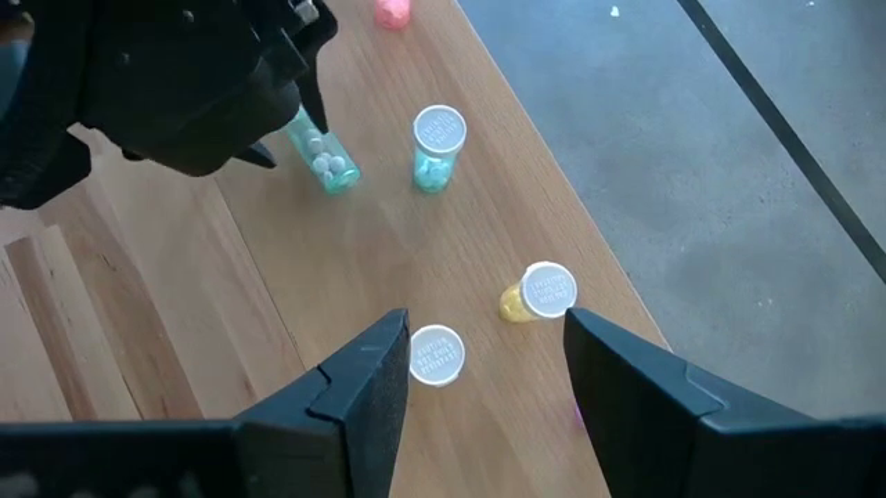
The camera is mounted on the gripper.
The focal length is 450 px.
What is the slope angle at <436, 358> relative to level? 2 degrees.
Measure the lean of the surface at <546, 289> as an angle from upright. 86 degrees.
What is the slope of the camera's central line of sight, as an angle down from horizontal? 75 degrees.
